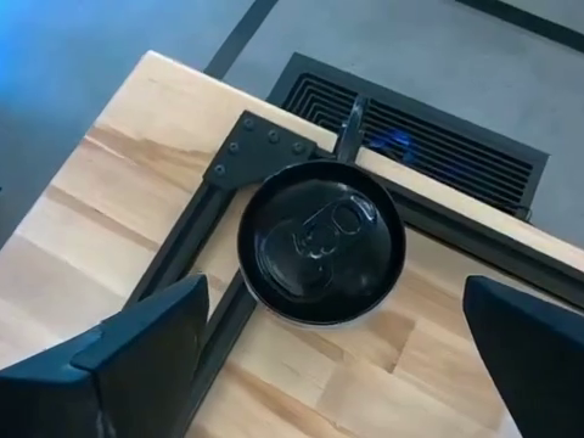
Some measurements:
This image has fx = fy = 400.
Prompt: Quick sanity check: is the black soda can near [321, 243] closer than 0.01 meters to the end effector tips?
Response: No

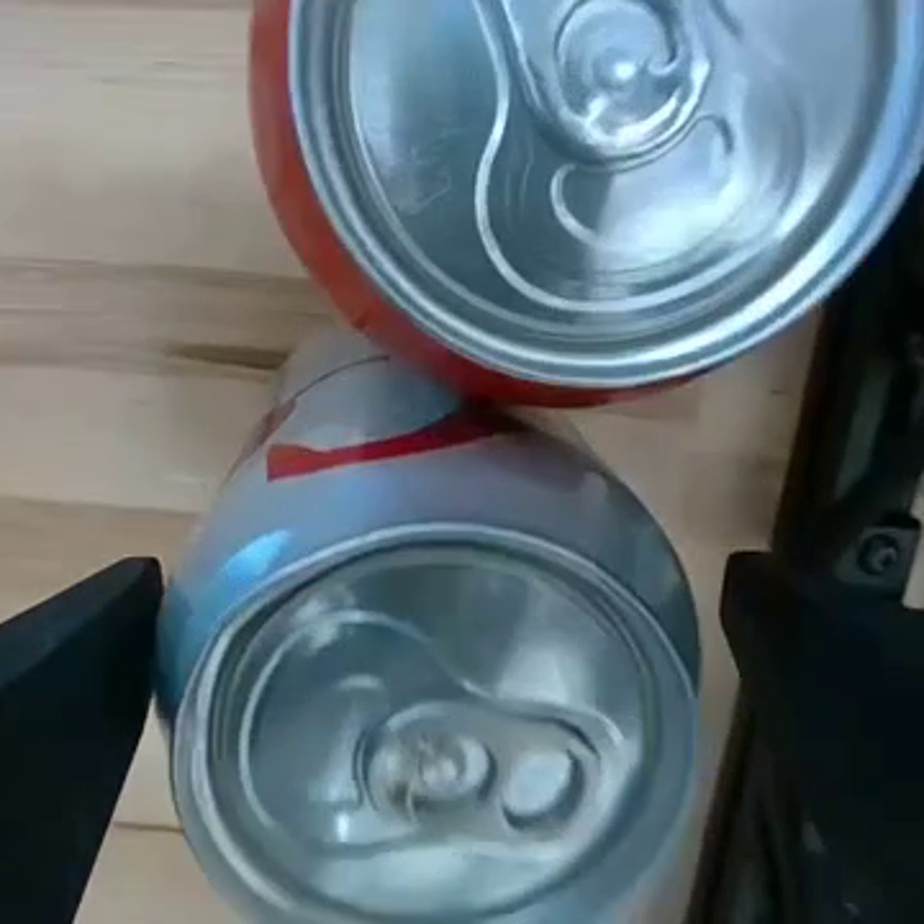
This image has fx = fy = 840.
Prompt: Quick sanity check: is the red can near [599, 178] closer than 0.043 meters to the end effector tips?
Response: No

